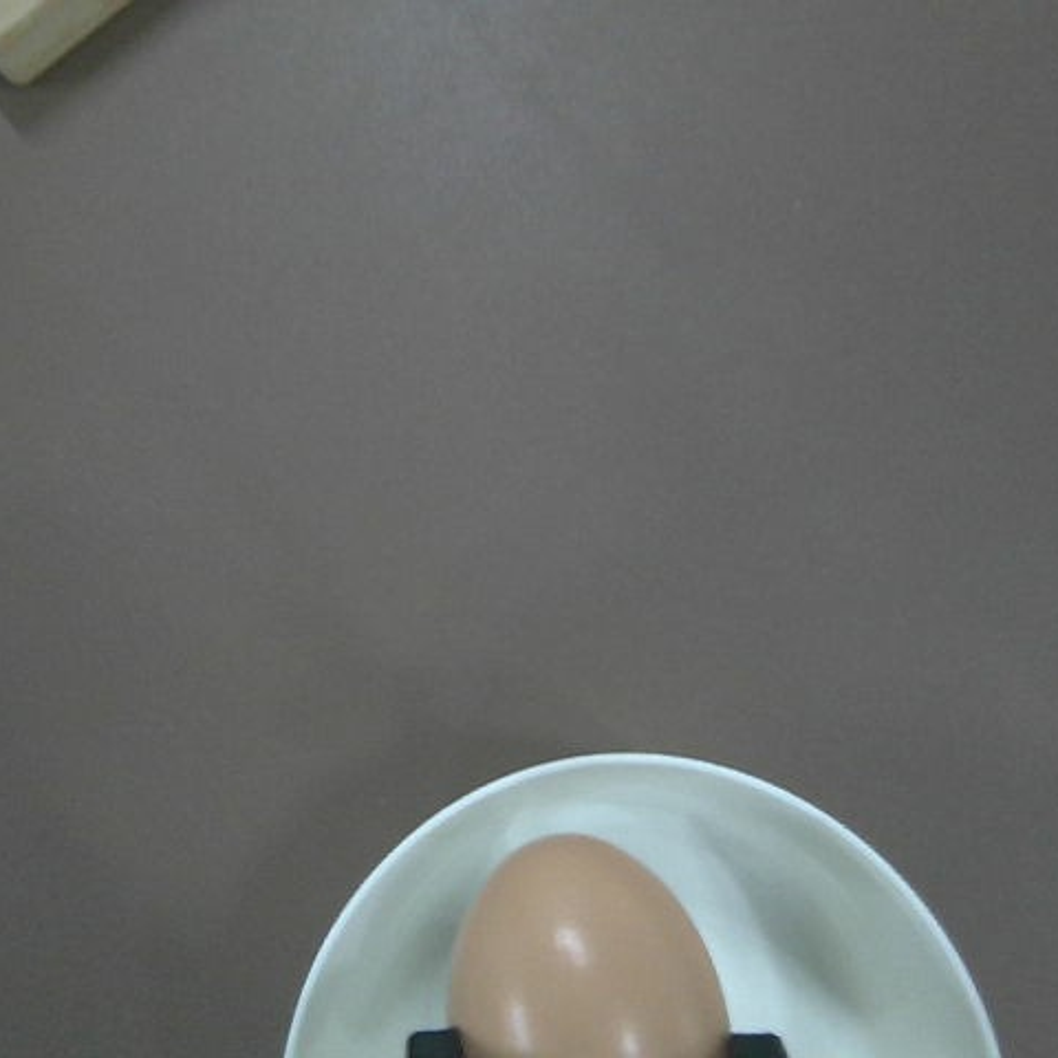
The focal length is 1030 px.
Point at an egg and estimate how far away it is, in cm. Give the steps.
Location: (583, 959)
Opposite edges: (457, 946), (704, 946)
Size in the image = 704 - 457 = 247 px
Real size ~ 4.0 cm
Distance from the camera = focal length * real size / size in the image = 1030 * 4.0 / 247 = 16.7 cm
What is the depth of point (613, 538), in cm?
22.7
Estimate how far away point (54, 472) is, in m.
0.237
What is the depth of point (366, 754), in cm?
22.3
